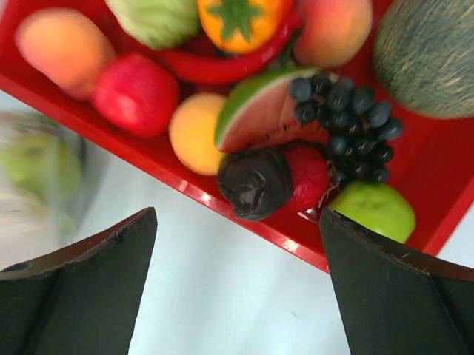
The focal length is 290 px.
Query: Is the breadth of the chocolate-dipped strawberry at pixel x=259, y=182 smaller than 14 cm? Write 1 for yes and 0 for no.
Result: 1
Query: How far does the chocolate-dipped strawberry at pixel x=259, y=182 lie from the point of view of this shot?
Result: 21.4 cm
